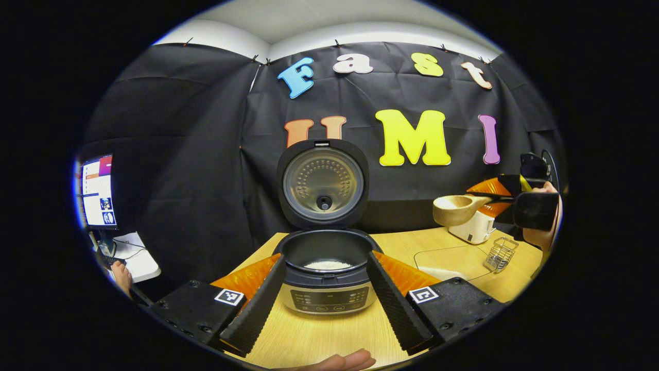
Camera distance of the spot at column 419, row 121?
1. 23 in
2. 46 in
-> 1.
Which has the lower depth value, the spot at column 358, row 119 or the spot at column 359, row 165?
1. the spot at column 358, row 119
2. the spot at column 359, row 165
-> 2.
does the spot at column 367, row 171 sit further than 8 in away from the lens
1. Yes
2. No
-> 1.
